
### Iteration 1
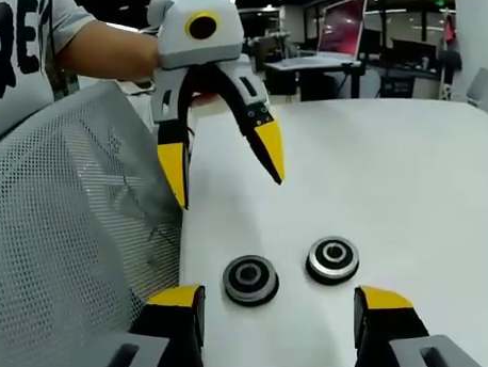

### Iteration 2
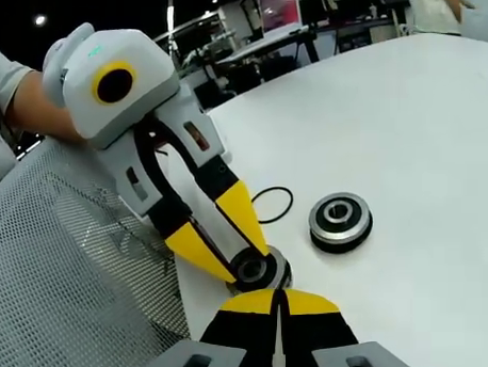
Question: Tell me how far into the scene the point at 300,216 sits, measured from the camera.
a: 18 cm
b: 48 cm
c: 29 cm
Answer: a

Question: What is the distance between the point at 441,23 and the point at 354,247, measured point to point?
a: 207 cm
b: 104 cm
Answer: a

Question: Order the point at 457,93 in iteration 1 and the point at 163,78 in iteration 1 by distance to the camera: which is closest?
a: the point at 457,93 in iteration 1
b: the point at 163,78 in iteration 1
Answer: b

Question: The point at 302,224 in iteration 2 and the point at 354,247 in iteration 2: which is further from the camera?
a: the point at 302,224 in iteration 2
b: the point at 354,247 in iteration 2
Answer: a

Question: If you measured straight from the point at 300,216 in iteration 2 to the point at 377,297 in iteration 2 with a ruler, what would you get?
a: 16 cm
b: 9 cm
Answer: b

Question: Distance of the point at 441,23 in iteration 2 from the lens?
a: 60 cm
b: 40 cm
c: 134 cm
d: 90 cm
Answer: d

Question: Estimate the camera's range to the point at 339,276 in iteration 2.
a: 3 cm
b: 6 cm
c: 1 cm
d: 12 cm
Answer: d

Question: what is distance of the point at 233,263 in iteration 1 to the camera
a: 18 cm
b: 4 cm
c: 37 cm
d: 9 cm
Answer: a

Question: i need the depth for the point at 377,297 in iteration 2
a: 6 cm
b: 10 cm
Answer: b

